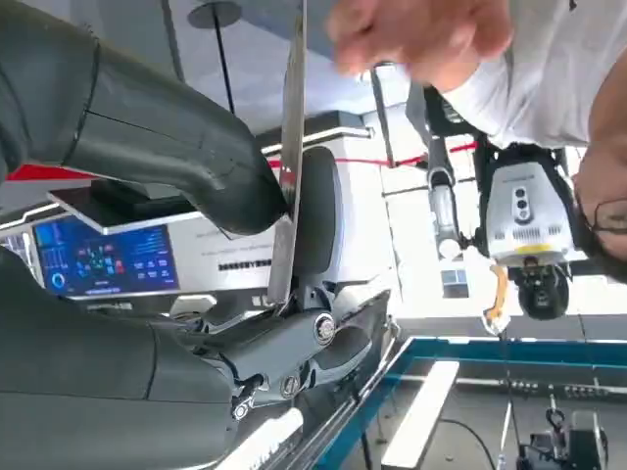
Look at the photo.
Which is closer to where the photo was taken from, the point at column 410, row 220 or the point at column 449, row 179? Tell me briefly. Closer: the point at column 449, row 179
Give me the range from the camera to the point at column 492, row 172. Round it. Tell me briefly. The point at column 492, row 172 sits about 1.7 m away.
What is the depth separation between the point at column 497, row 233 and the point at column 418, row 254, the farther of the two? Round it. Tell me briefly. Approximately 4.2 m.
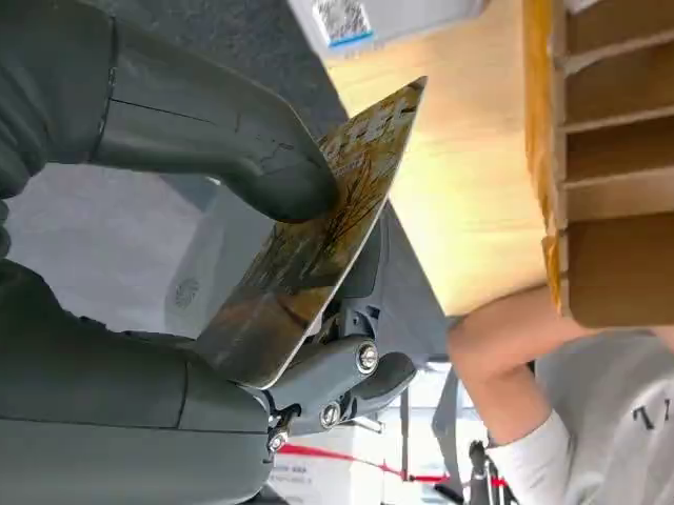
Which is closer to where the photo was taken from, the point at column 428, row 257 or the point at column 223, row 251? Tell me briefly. Closer: the point at column 428, row 257
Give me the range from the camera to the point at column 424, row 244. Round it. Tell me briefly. The point at column 424, row 244 sits about 0.5 m away.
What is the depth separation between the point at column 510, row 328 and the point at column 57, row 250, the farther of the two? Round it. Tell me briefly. Approximately 1.8 m.
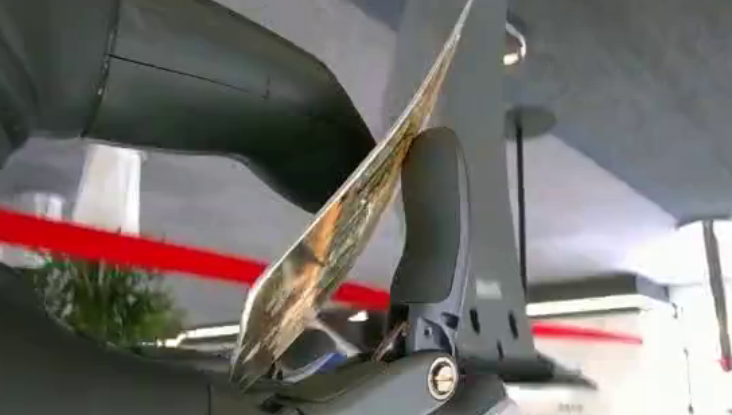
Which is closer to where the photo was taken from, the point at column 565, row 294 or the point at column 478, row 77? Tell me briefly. Closer: the point at column 478, row 77
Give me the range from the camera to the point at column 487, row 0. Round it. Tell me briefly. The point at column 487, row 0 sits about 1.3 m away.
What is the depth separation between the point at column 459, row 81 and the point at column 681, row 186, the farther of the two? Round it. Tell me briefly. Approximately 1.8 m.
